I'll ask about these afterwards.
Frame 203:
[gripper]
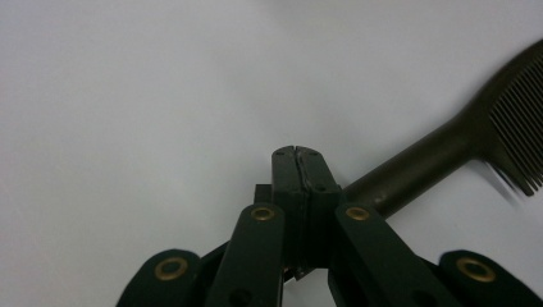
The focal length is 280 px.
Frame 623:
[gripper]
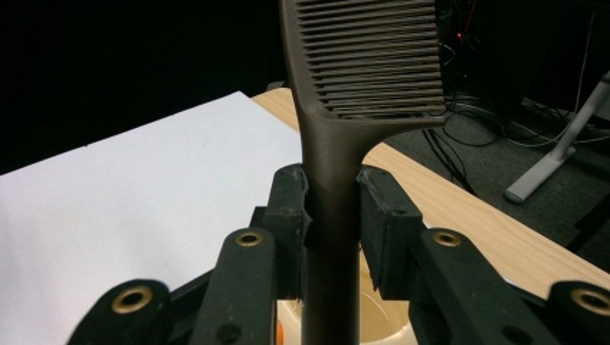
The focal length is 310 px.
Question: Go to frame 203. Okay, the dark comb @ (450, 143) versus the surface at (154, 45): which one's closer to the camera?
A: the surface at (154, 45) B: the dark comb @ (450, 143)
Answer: B

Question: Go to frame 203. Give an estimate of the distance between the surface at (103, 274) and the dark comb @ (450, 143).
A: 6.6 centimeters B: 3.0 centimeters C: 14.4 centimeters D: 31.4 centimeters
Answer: C

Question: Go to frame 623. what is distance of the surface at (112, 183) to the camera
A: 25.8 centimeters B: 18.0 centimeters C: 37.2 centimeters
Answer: C

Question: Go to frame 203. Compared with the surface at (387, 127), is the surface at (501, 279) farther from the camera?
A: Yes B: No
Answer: B

